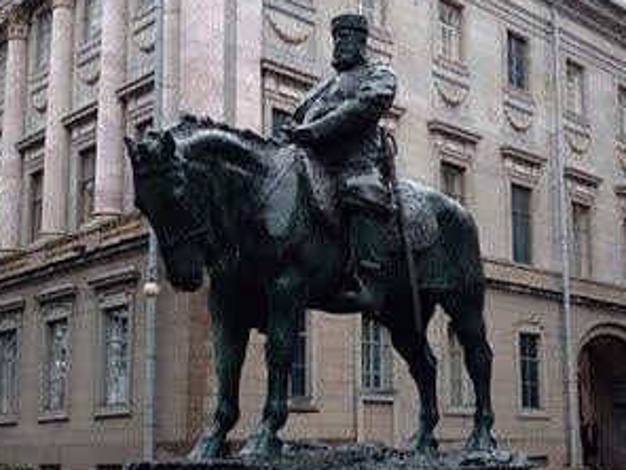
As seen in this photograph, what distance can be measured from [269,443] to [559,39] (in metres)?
28.2

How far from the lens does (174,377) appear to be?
75.2 ft

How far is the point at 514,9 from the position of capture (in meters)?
33.2

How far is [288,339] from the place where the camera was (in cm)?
906

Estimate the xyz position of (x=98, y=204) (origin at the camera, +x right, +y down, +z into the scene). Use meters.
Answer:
(-5.14, -0.73, 26.49)

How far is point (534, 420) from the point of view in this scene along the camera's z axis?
1208 inches

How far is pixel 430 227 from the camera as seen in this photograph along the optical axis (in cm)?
1036

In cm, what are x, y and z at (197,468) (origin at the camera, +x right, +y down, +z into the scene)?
(-90, 183, 855)

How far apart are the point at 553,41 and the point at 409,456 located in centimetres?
2655

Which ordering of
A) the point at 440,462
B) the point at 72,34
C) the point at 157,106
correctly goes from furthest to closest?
the point at 72,34, the point at 157,106, the point at 440,462

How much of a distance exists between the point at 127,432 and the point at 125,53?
30.8 ft

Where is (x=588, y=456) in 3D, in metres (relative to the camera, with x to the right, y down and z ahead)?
(8.69, 6.96, 33.94)

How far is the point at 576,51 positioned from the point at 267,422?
1138 inches

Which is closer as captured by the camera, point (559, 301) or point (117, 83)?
point (117, 83)

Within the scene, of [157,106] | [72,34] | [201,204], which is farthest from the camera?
[72,34]

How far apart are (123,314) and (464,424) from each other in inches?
369

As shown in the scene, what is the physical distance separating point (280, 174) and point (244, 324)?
1.34 meters

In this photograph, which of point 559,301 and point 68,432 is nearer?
point 68,432

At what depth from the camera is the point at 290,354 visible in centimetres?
911

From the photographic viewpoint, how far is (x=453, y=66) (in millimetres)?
30430

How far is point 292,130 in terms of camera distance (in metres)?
9.55

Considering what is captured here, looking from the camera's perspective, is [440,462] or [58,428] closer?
[440,462]

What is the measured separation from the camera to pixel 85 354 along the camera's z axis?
26.0 m
